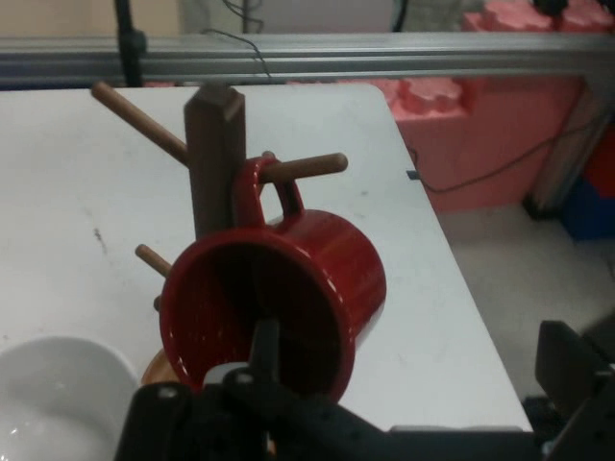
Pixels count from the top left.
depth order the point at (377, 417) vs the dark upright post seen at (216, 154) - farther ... point at (377, 417)
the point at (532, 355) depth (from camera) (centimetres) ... 125
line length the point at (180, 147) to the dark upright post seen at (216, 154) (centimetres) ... 3
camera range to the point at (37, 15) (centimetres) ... 103
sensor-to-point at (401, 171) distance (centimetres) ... 73
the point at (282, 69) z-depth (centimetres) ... 104
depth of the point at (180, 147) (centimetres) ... 29
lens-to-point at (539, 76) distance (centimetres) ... 125
